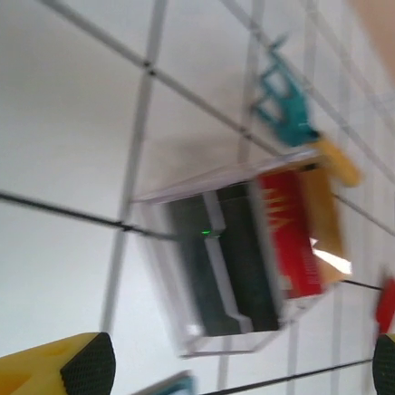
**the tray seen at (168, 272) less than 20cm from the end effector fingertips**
yes

